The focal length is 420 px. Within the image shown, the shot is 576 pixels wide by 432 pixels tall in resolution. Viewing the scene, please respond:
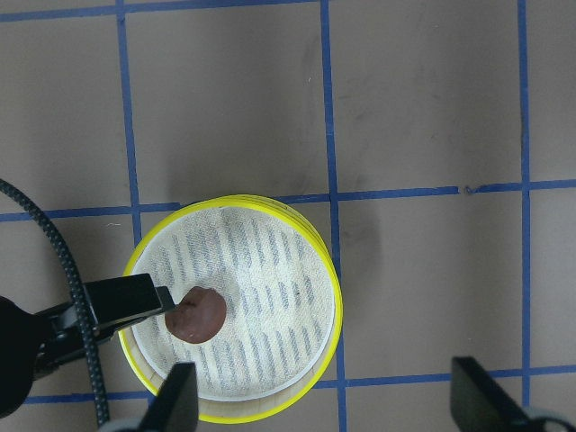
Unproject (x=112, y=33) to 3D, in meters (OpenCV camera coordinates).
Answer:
(-0.217, -0.214, 0.495)

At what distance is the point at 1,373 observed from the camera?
0.231 metres

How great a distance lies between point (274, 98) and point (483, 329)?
0.393 meters

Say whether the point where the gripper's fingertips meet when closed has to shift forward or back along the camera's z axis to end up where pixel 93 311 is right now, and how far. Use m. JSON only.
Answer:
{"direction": "forward", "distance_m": 0.108}

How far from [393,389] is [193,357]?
265mm

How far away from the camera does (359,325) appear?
0.530 metres

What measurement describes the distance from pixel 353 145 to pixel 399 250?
0.144m

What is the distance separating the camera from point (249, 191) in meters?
0.516

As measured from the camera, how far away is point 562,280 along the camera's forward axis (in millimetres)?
526

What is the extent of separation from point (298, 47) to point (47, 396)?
0.545 meters

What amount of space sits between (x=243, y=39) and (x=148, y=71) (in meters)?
0.120

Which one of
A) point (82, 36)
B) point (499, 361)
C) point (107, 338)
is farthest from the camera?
point (499, 361)

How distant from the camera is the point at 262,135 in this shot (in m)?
0.508

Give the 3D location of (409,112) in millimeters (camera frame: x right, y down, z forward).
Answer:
(142, -122, 507)

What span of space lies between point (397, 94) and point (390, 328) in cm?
29.2

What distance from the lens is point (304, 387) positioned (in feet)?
1.376

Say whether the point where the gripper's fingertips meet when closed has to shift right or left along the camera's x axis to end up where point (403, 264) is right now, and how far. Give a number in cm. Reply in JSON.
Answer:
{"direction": "right", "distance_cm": 12.8}

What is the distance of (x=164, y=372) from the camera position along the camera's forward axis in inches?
16.90

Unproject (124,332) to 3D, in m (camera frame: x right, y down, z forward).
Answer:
(-0.166, 0.118, 0.409)

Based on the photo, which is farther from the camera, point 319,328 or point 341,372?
point 341,372

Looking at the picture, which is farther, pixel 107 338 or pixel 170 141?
pixel 170 141

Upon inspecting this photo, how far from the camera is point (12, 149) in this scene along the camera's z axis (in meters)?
0.506

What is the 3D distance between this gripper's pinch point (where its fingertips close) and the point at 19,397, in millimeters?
193

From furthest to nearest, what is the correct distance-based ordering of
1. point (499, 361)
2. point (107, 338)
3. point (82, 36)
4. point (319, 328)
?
point (499, 361), point (82, 36), point (319, 328), point (107, 338)

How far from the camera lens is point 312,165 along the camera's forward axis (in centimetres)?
51.1

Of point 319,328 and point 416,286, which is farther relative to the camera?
point 416,286

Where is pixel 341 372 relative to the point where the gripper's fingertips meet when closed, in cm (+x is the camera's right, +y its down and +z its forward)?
(5.1, 14.5, 37.6)
